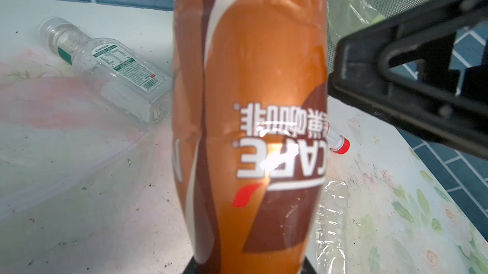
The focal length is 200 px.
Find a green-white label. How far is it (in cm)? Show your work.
Pixel: (110, 54)
Edge pixels: (98, 46), (156, 87)
Size in pixels = √((156 − 98)² + (87 − 46)²) = 71 px
True size ≈ 7.9 cm
Depth = focal length × true size / size in pixels = 200 × 7.9 / 71 = 22.3 cm
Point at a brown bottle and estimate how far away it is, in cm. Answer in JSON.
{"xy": [249, 123], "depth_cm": 5.3}
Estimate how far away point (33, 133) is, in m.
0.218
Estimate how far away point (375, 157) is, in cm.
44.5
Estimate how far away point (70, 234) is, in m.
0.189
